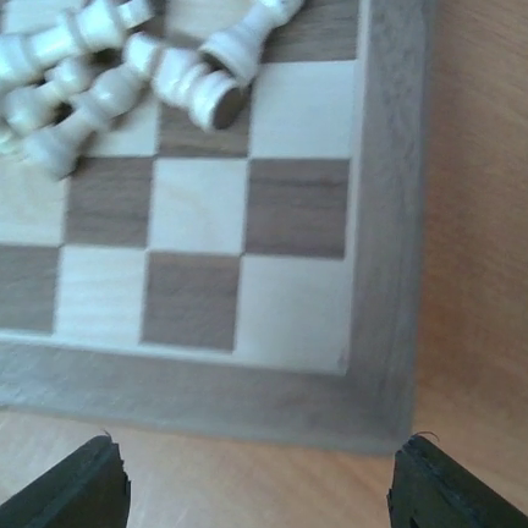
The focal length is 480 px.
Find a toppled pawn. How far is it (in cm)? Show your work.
Position in the image: (51, 147)
Opposite edges: (38, 164), (132, 70)
Span in pixels = √((132 - 38)² + (164 - 70)²) = 133 px
Actual span ≈ 4.1 cm
Depth = focal length · actual span / span in pixels = 480 · 4.1 / 133 = 14.8 cm
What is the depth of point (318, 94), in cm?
14.4
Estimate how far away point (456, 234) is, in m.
0.156
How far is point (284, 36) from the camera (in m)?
0.147
